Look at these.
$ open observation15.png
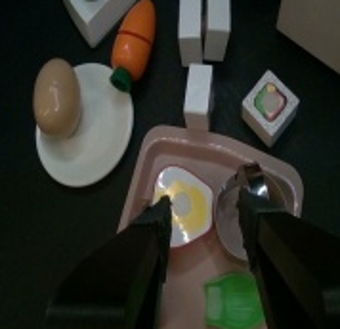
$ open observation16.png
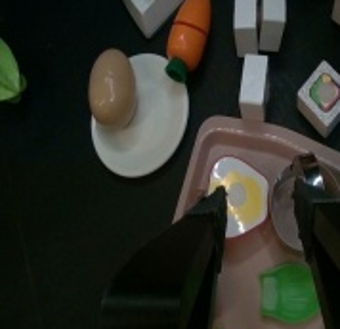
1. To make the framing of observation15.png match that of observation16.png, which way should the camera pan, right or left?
left
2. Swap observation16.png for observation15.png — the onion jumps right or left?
left
